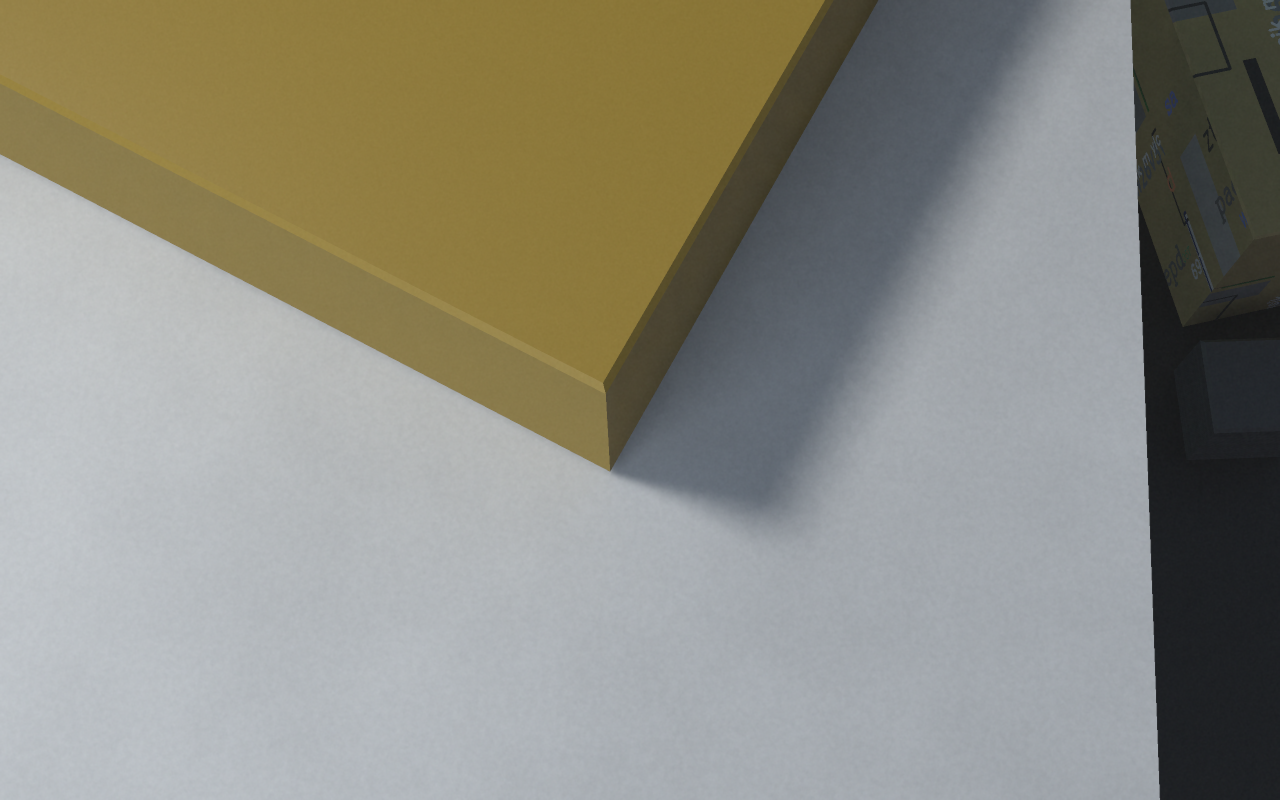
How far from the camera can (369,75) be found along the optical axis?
0.691 ft

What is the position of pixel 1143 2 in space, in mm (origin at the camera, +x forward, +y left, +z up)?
(629, -182, 144)

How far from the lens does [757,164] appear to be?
0.220 meters

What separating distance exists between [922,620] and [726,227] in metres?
0.056

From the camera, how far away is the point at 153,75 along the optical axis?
0.210 meters

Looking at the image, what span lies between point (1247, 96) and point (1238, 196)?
38mm

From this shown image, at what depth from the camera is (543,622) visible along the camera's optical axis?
0.729 feet

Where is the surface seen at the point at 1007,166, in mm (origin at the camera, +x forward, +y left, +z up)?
(243, -51, 33)

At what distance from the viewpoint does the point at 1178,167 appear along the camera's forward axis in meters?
0.629

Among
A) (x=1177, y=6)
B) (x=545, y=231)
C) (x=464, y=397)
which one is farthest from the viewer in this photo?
(x=1177, y=6)

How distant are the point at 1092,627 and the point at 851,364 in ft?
0.152

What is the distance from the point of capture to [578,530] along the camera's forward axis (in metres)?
0.226

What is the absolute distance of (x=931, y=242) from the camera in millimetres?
239

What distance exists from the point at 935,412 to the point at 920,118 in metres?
0.044

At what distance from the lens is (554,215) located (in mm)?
205

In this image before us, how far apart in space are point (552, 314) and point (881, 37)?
0.079 m

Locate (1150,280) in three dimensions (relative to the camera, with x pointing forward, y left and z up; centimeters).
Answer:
(66.4, -19.5, 4.6)

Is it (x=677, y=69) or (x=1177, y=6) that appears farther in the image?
(x=1177, y=6)

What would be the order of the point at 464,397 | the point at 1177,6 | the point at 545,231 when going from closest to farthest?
the point at 545,231, the point at 464,397, the point at 1177,6

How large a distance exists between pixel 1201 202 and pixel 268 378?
0.462 meters

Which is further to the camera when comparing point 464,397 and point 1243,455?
point 1243,455

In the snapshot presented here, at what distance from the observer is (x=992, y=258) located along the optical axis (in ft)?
0.782

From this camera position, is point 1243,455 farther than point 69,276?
Yes
